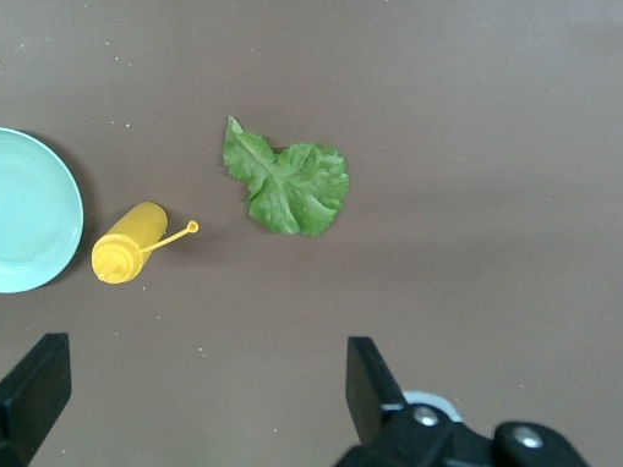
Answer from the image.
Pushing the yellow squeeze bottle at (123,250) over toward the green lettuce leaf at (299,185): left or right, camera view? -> right
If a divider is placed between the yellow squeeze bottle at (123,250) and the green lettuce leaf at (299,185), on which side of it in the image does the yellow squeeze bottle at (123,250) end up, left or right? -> left
